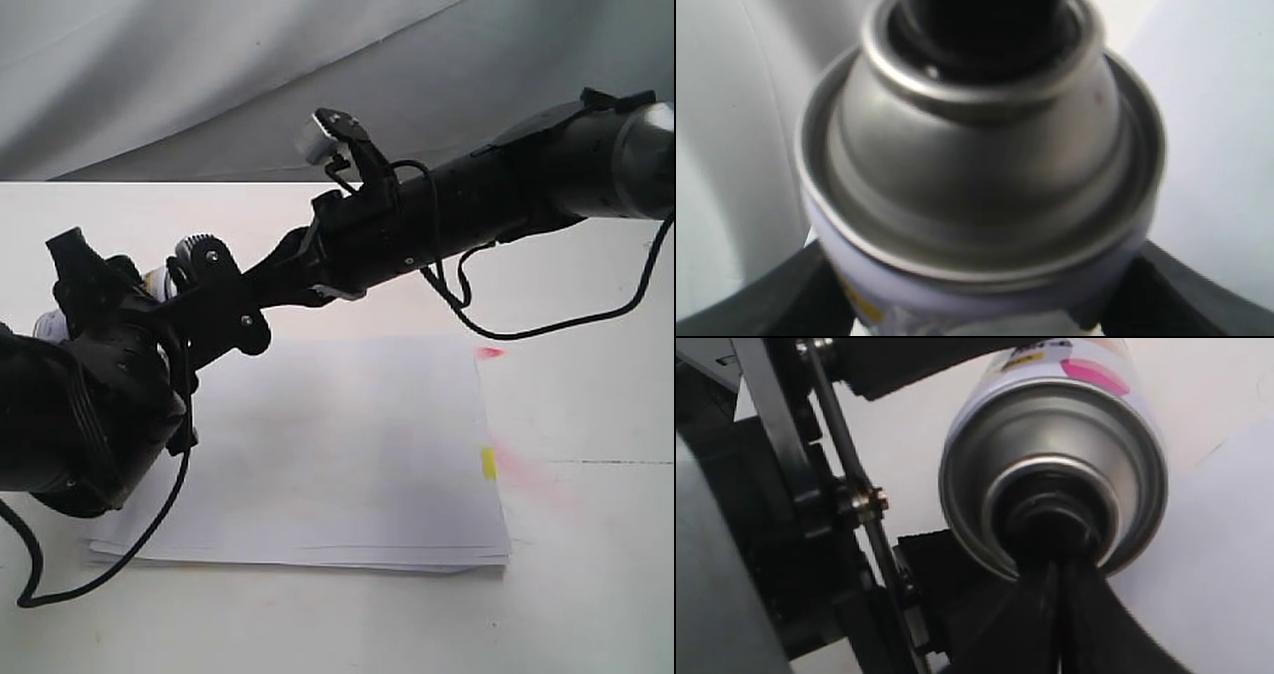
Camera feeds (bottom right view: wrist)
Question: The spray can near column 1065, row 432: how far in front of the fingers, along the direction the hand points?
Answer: 0.032 meters.

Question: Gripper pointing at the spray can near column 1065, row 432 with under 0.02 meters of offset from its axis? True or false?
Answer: False.

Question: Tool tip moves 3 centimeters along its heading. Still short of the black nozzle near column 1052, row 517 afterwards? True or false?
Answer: False.

